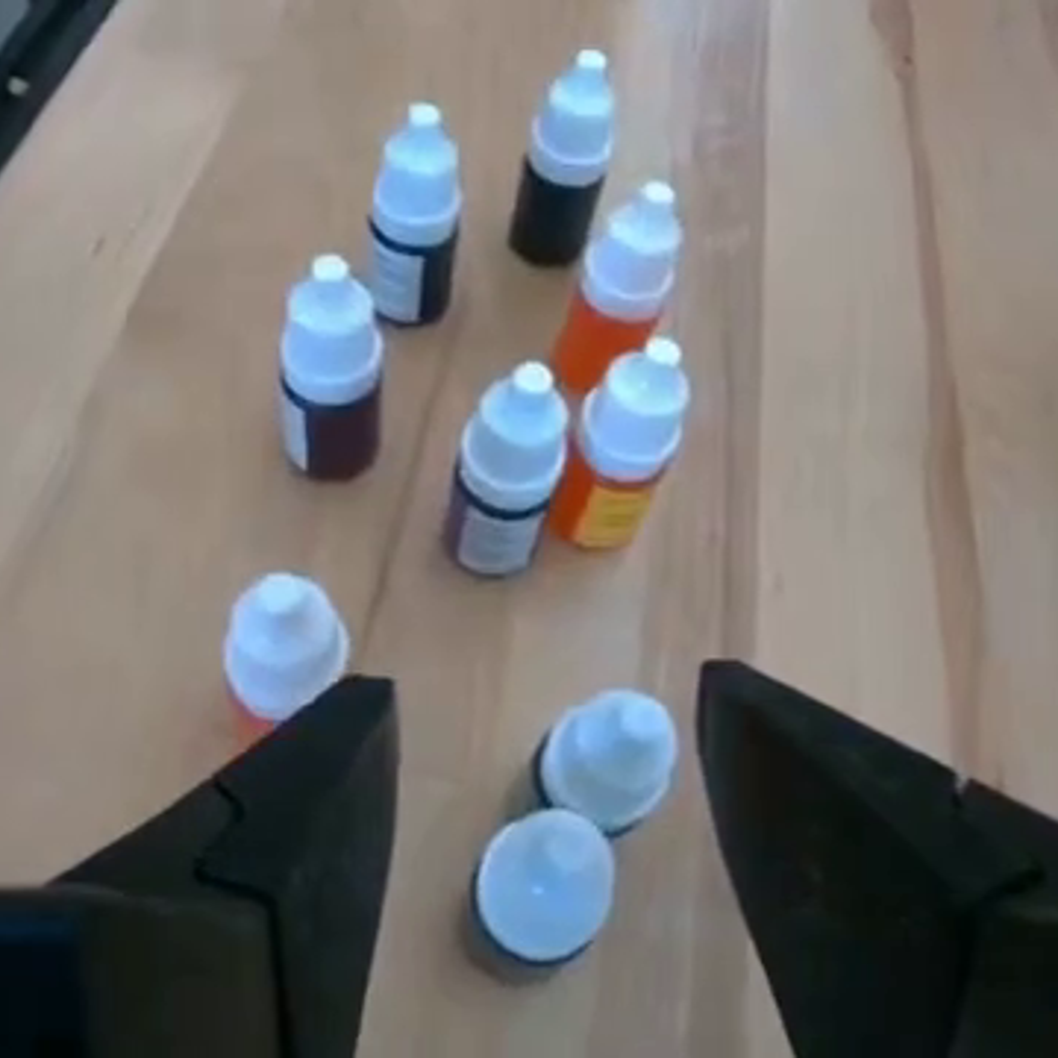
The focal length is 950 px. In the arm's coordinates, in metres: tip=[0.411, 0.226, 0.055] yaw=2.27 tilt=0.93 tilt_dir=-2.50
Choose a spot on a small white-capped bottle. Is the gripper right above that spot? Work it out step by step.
Small white-capped bottle: at (609, 747)
Spot straight below the gripper: (516, 792)
Offset right in the picture ≈ 0.010 m
Offset up in the picture ≈ 0.001 m
Picture right, in the arm's axes = (cos(yaw), sin(yaw)) = (cos(2.27), sin(2.27)) = (-0.644, 0.765)
Picture up, in the arm's axes = (-sin(yaw), cos(yaw)) = (-0.765, -0.644)
Move = offset right × picture right + offset up × picture up = 0.010 × (-0.644, 0.765) + 0.001 × (-0.765, -0.644) = (-0.007, 0.007) m
New position = tip + move = (0.411, 0.226) + (-0.007, 0.007) = (0.404, 0.233) m
Length of the move = √((-0.007)² + 0.007²) = 0.010 m
Lined up (within 0.02 m)? 0.010 < 0.02, so yes
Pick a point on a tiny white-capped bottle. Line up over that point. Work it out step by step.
Tiny white-capped bottle: at (568, 145)
Spot straight below the gripper: (516, 792)
Offset right in the picture ≈ 0.014 m
Offset up in the picture ≈ 0.133 m
Picture right, in the arm's axes = (cos(yaw), sin(yaw)) = (cos(2.27), sin(2.27)) = (-0.644, 0.765)
Picture up, in the arm's axes = (-sin(yaw), cos(yaw)) = (-0.765, -0.644)
Move = offset right × picture right + offset up × picture up = 0.014 × (-0.644, 0.765) + 0.133 × (-0.765, -0.644) = (-0.111, -0.075) m
New position = tip + move = (0.411, 0.226) + (-0.111, -0.075) = (0.300, 0.151) m
Length of the move = √((-0.111)² + (-0.075)²) = 0.134 m
Already lined up (within 0.02 m)? 0.134 ≥ 0.02, so no
